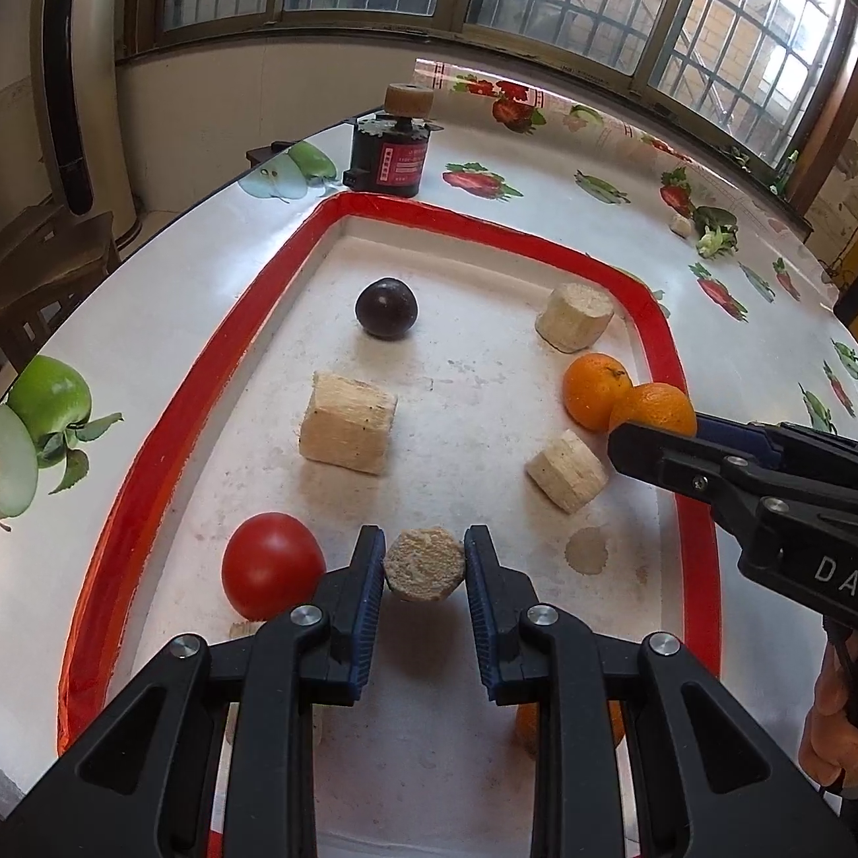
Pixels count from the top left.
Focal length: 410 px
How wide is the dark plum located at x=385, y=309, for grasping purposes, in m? 0.028 m
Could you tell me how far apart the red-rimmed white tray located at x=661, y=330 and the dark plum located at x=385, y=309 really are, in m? 0.159 m
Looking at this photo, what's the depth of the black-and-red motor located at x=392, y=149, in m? 0.239 m
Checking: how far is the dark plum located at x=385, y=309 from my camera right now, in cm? 17.3 cm
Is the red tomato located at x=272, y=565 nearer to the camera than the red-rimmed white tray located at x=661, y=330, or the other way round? the red tomato
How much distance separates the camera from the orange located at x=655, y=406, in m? 0.129 m
